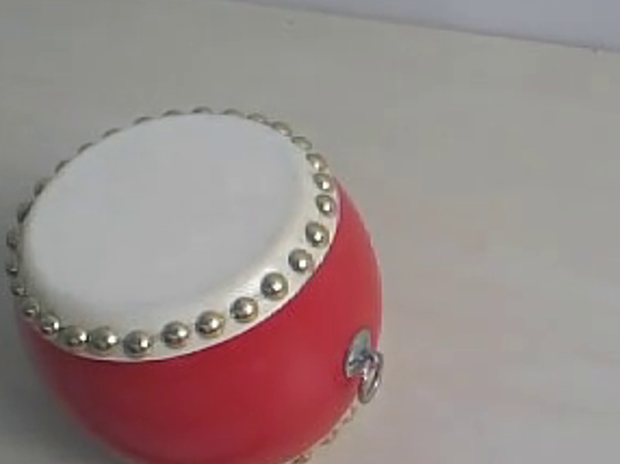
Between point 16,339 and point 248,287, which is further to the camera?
point 16,339

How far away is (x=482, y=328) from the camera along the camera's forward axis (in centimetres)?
46.8

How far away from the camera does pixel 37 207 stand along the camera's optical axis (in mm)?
412

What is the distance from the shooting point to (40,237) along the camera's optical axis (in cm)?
40.0

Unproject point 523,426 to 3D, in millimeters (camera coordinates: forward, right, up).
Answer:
(428, 87, -79)

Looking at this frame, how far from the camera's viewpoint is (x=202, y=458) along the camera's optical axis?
15.86 inches

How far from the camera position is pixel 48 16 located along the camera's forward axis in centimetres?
71.1

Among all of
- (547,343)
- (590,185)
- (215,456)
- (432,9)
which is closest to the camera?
(215,456)

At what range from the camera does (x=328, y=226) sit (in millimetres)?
391

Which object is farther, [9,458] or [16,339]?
[16,339]

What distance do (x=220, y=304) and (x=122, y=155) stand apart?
0.090m

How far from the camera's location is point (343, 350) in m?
0.399

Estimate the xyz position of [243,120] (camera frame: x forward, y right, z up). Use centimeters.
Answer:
(42.9, -2.6, 4.4)

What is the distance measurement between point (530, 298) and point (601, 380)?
0.055 m

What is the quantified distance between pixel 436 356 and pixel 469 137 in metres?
0.145

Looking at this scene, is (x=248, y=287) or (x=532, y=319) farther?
(x=532, y=319)

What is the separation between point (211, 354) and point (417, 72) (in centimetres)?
28.7

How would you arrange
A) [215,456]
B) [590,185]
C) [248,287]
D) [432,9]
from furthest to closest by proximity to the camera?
[432,9], [590,185], [215,456], [248,287]

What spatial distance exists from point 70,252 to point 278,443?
0.341 feet

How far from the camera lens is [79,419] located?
41.0 cm

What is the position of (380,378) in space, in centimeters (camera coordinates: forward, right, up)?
(42.0, 2.8, -5.8)

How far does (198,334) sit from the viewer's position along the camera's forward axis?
0.365m

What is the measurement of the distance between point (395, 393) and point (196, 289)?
123mm
